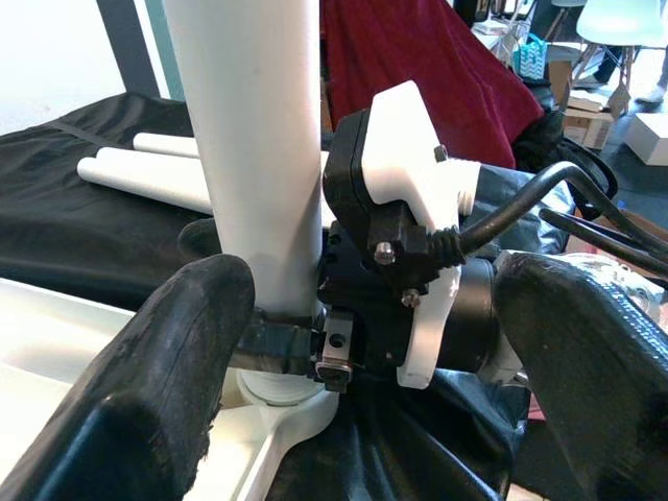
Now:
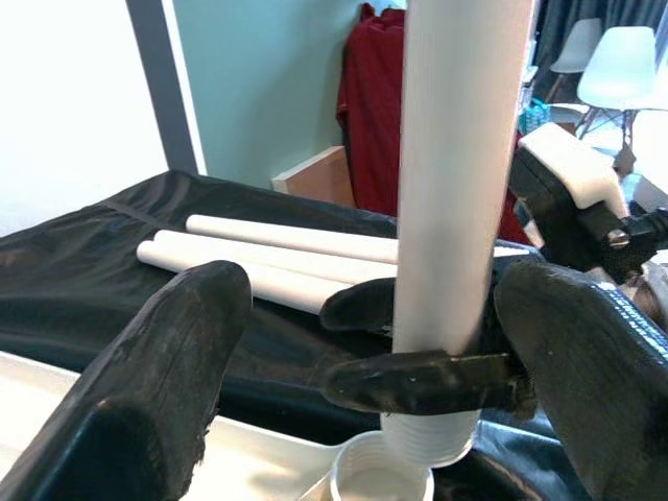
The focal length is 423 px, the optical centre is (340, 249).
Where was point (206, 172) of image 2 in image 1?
[168, 94]
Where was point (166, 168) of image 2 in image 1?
[122, 89]
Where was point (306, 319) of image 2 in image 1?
hidden
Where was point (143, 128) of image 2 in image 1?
[94, 45]
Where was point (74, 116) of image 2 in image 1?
[8, 23]
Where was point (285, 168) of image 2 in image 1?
hidden
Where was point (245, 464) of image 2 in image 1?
hidden
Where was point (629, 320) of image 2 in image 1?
on the gripper
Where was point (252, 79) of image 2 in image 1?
out of view
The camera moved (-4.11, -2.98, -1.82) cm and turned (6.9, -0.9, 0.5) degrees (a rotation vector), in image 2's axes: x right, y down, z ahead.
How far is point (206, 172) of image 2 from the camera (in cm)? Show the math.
Same point in image 1: (168, 94)
Lens distortion: small
Without the rotation = (168, 94) rotated by (-6.9, 0.9, -0.5) degrees = (181, 152)
Parallax in x = 181 - 206 = -25 px
Pixels from centre = 181 - 340 = -159 px
Depth = (focal length × move right - pixels from centre × move ahead) / parallax = (423 × (-4.11) - (-159) × (-1.82)) / (-25) = (-1738.53 - 289.38) / (-25) = -2027.91 / (-25) = 81.1 cm
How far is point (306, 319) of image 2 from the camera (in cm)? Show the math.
Same point in image 1: hidden, so can't triangulate
Depth ≈ 37.1 cm
